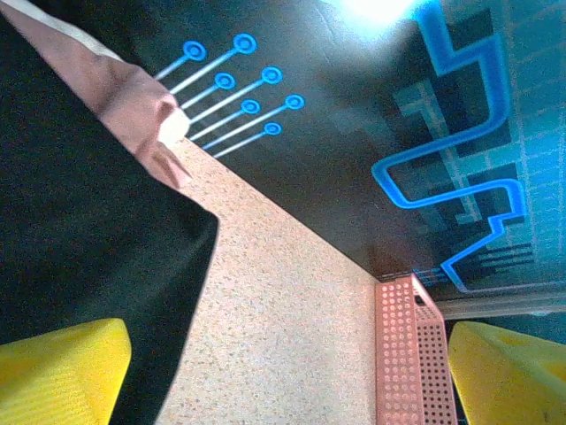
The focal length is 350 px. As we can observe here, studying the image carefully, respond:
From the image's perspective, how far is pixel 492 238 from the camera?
1.883 ft

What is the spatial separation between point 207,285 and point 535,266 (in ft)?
2.171

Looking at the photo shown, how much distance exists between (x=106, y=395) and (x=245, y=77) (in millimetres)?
275

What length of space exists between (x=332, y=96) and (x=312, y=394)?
1.228 ft

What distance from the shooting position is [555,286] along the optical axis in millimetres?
754

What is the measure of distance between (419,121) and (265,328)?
0.285m

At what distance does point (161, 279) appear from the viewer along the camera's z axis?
0.202 meters

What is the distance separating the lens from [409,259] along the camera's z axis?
2.172 feet

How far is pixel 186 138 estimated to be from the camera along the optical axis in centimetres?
37.3

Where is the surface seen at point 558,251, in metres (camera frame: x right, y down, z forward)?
(0.492, 0.071, 0.607)

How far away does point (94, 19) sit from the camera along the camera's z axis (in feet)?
0.854

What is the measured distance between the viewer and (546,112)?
1.078 ft

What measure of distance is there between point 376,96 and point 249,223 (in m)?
0.208

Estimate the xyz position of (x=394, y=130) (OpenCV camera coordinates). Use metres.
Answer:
(0.117, -0.085, 0.358)

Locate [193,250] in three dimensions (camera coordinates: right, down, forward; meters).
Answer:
(-0.058, 0.025, 0.223)

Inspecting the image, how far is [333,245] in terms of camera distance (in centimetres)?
61.2

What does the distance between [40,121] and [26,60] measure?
0.091ft

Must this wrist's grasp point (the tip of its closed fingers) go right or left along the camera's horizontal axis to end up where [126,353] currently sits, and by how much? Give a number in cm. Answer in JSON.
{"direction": "left", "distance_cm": 4.4}

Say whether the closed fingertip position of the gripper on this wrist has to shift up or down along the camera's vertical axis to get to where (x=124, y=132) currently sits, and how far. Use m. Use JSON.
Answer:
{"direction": "up", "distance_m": 0.081}

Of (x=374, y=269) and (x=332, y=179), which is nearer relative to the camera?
(x=332, y=179)

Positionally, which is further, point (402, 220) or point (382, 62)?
point (402, 220)

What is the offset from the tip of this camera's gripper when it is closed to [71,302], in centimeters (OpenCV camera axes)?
(-10.0, 0.8, 6.6)

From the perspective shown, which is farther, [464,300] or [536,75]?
[464,300]

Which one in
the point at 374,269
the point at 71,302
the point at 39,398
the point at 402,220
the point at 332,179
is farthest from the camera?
the point at 374,269

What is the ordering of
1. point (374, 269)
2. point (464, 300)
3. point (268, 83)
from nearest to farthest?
point (268, 83)
point (374, 269)
point (464, 300)

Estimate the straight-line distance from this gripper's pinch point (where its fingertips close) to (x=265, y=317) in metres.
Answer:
0.332

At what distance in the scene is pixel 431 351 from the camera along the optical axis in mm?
837
